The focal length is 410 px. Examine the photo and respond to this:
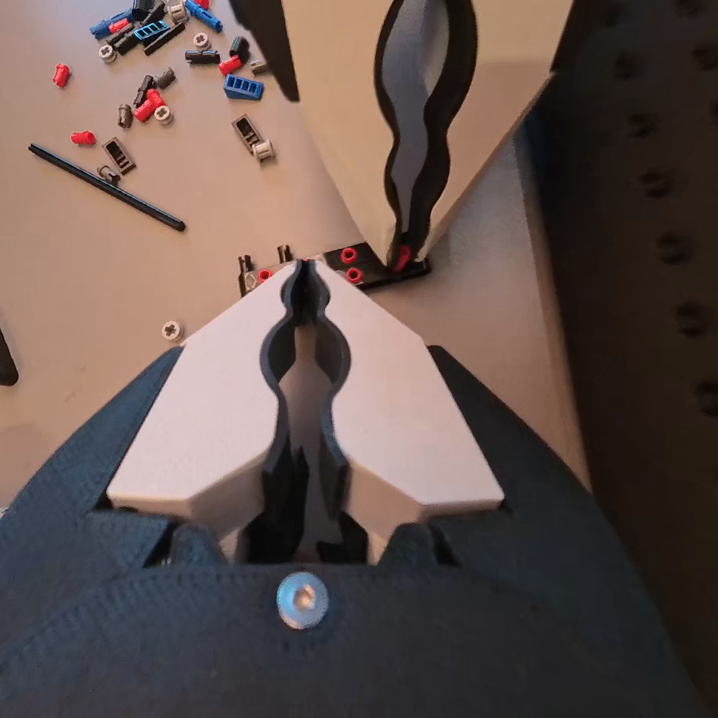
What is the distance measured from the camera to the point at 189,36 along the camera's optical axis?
0.18 m

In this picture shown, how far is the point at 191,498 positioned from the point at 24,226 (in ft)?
0.61

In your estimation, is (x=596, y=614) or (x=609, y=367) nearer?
(x=596, y=614)

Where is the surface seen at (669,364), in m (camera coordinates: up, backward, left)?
(0.000, -0.130, -0.085)

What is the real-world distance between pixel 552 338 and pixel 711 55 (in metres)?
0.10

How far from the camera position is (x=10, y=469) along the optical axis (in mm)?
153

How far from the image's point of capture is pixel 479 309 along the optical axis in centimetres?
15.3

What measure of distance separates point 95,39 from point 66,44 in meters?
0.02

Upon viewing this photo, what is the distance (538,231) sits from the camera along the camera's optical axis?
0.513 feet

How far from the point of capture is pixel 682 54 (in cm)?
14.1

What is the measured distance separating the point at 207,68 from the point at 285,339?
0.526 ft

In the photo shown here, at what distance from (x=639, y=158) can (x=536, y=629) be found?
0.14m

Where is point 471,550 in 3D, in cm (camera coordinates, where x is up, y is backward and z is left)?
(-2.6, -6.4, -1.5)

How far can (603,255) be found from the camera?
0.14 meters

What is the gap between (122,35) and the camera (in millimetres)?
176

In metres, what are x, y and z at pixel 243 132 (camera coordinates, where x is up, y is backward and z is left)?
(0.099, -0.165, 0.051)

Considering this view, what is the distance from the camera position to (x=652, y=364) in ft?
0.43

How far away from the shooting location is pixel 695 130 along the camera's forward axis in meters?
0.14

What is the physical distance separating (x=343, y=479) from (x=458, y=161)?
0.279 ft

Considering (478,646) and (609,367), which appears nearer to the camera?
(478,646)
